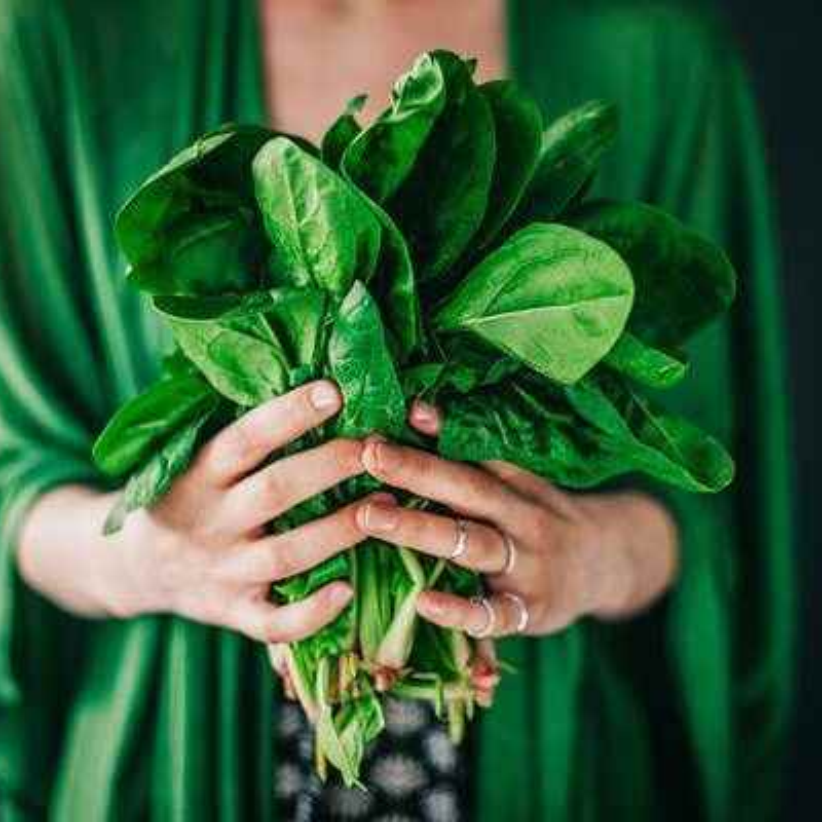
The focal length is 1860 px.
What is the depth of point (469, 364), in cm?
83.8
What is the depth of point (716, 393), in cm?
107.5
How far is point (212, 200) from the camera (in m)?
0.817
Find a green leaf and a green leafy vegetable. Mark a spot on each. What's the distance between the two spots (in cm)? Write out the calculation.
Green leaf: at (582, 434), depth ≈ 85.1 cm
Green leafy vegetable: at (401, 329), depth ≈ 81.9 cm
Difference across the image ≈ 9.5 cm
Depth difference = 85.1 - 81.9 = 3.2 cm
Distance = sqrt(difference across the image^2 + depth difference^2) = sqrt(9.5^2 + 3.2^2) = 10.0 cm
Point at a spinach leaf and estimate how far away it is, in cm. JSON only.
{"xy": [446, 177], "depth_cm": 81.8}
